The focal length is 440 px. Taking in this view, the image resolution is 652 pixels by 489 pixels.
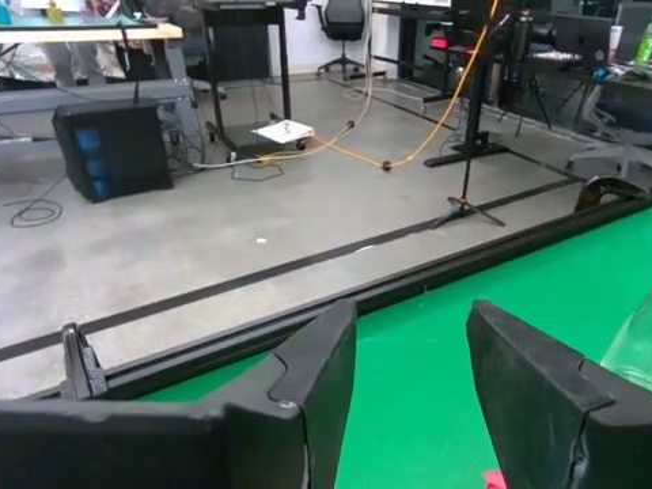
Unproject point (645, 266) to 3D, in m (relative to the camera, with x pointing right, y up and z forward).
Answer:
(0.337, -0.024, 0.433)

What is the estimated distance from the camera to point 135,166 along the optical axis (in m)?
2.527

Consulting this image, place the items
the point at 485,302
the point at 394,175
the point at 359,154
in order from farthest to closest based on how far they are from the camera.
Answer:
the point at 359,154, the point at 394,175, the point at 485,302

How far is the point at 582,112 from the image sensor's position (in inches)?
112.83

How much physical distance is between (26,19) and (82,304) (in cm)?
161.1

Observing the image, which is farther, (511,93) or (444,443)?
(511,93)

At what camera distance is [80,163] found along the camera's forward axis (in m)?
2.386

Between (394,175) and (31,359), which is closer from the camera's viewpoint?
(31,359)

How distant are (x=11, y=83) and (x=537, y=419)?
10.241 feet

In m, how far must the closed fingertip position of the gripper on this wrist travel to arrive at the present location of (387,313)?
0.279

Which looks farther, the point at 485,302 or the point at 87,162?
the point at 87,162

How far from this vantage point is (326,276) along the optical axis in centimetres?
186.5

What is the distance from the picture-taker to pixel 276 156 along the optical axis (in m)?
3.055

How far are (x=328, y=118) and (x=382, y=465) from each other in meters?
3.747

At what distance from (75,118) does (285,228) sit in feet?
3.849

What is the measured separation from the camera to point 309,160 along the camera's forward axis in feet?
9.830

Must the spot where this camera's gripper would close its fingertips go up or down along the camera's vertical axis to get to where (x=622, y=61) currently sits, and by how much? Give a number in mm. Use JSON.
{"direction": "up", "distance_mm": 885}

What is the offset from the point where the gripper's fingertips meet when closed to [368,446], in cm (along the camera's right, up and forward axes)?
(0.7, -10.6, 16.4)

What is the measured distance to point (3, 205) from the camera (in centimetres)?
248.7

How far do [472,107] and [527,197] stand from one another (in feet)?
2.280

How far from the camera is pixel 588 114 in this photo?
2.771 metres

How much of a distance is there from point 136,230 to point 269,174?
0.898 meters

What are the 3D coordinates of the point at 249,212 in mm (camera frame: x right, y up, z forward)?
(-402, 169, 2391)

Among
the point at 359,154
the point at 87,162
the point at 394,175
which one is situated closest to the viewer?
the point at 87,162

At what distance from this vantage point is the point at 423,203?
2452 mm

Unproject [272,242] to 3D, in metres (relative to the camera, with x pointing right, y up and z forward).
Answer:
(-0.249, 0.009, 2.124)

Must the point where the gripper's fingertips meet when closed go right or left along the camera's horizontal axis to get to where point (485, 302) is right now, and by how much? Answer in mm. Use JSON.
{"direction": "right", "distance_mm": 21}
